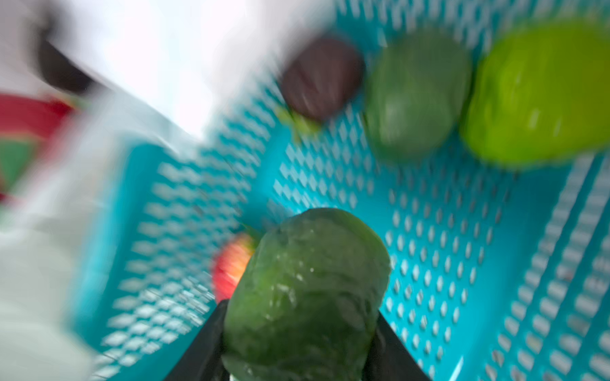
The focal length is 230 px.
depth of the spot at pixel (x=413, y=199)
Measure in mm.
About 180 millimeters.
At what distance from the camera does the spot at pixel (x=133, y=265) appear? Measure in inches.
About 5.0 inches.
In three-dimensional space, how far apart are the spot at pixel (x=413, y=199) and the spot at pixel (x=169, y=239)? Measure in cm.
About 17.4 centimeters.
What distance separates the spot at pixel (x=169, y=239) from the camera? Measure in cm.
About 14.1 centimeters.
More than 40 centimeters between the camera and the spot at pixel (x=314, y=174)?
No.
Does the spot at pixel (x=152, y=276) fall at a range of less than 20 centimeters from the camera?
Yes.
